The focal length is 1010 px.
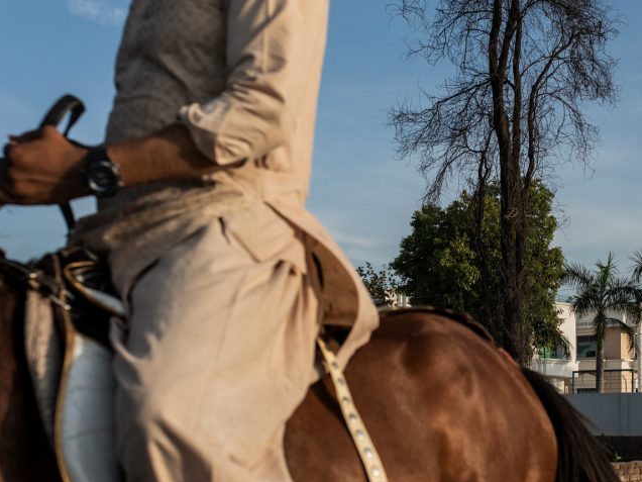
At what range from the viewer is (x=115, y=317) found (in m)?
2.34

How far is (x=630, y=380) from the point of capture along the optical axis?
76314mm

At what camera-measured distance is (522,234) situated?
14.0 meters

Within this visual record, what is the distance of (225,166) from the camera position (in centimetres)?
246

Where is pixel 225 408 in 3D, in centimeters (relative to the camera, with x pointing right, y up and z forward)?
(-21, -37, 223)

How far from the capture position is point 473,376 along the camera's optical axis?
117 inches

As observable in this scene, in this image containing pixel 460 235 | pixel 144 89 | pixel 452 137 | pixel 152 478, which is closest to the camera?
pixel 152 478

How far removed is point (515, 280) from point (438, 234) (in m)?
23.8

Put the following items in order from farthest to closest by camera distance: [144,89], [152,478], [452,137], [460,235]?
1. [460,235]
2. [452,137]
3. [144,89]
4. [152,478]

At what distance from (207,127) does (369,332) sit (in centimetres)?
82

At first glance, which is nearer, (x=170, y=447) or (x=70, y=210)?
(x=170, y=447)

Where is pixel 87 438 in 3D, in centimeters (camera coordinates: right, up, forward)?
(-50, -42, 218)

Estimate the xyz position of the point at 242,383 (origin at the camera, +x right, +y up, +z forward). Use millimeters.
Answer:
(-176, -321, 2276)

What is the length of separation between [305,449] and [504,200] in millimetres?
11927

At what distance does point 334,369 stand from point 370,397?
0.17 m

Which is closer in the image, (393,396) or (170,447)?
(170,447)

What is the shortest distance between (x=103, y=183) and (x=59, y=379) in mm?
446

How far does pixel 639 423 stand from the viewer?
33.1 m

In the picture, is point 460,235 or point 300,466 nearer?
point 300,466

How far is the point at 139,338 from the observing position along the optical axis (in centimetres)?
225

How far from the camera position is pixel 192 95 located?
253 centimetres

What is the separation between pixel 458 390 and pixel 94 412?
113cm

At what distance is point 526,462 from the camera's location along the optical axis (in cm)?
308
